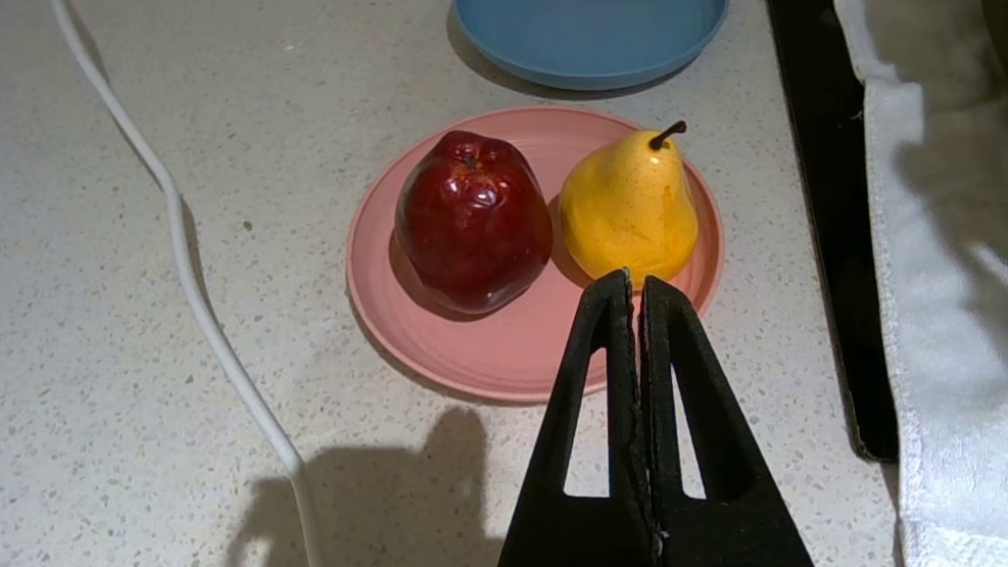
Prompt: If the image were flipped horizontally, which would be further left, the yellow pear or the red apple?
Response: the yellow pear

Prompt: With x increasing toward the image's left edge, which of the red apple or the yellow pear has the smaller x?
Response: the yellow pear

